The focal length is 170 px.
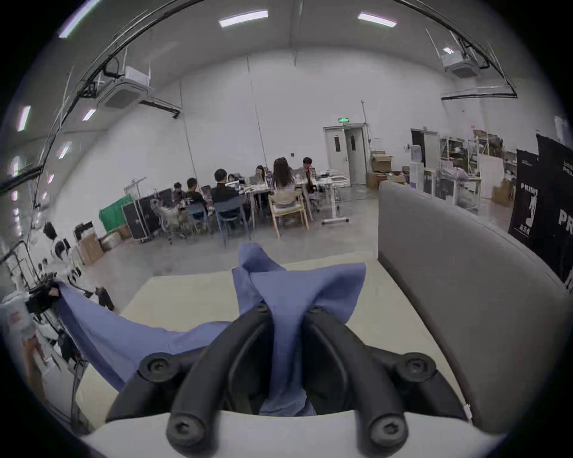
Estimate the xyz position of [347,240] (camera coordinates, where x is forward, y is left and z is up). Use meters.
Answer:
(2.355, -0.889, -0.160)

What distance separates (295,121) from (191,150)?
3.701m

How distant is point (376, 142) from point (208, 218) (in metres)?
5.844

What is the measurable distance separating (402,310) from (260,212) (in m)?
3.765

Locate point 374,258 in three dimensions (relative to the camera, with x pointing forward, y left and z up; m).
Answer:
(1.059, -0.602, -0.201)

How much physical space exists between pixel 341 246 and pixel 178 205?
3811 millimetres

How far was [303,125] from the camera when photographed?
482.1 centimetres

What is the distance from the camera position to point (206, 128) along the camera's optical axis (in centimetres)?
470.9

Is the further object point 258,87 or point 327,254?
point 258,87

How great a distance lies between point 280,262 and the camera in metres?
2.139

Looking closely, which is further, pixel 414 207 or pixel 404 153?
pixel 404 153

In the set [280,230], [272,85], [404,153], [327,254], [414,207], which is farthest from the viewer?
[404,153]

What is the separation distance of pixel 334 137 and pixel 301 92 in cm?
189.9

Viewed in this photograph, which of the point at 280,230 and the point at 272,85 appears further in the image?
the point at 272,85

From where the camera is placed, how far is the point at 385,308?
0.682m

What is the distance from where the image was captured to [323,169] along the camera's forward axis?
5.391m

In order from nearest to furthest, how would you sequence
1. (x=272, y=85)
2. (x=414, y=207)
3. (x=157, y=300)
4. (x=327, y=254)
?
(x=414, y=207)
(x=157, y=300)
(x=327, y=254)
(x=272, y=85)

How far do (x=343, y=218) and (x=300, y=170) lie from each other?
1316mm

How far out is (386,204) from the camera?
862 millimetres

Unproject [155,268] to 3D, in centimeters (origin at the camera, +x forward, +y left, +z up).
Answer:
(251.6, 243.3, -72.4)

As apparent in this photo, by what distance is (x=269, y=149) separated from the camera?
5103 millimetres

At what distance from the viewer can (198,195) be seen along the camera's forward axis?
2961 mm

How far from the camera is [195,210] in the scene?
304.2 cm
